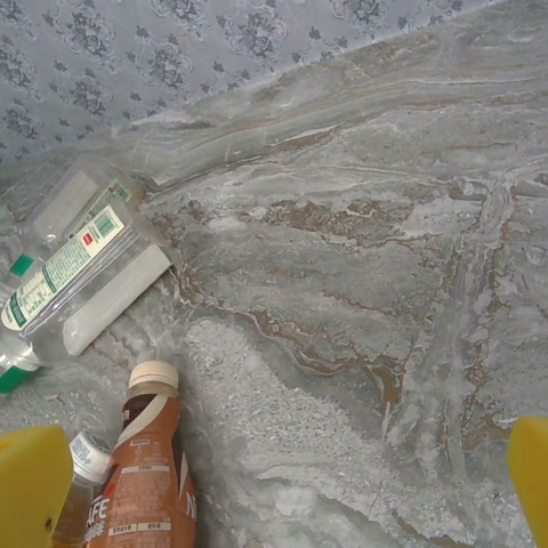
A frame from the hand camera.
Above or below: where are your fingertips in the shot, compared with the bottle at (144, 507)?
above

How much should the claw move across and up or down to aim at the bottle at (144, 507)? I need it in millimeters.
left by 72, down by 132

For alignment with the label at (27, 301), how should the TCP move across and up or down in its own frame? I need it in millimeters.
left by 194, down by 89

